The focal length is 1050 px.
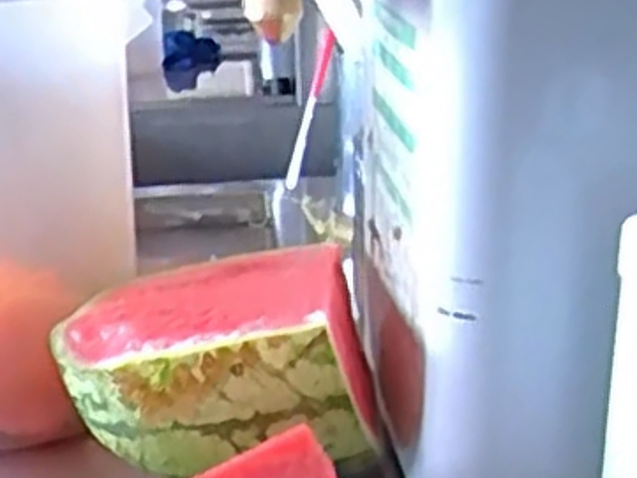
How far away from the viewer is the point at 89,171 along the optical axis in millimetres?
672

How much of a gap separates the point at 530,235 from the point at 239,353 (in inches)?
5.89

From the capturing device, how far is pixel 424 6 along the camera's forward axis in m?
0.48

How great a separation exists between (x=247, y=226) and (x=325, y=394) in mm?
743

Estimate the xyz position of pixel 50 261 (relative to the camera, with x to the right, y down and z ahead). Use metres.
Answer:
(-0.172, 0.015, 0.681)

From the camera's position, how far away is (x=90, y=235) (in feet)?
2.26

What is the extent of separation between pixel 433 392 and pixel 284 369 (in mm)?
76

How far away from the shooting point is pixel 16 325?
2.184ft

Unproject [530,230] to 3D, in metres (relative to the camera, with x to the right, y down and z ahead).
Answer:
(0.099, -0.004, 0.493)

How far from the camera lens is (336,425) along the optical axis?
0.52 m

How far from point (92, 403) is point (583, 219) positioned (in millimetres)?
267

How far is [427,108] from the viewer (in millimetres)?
498

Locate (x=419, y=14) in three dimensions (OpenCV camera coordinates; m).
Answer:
(0.046, -0.100, 0.489)

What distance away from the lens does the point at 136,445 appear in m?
0.55

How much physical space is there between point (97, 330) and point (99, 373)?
0.05m

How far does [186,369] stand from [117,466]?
20.9 centimetres

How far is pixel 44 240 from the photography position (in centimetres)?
67.6

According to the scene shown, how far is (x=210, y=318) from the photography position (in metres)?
0.54
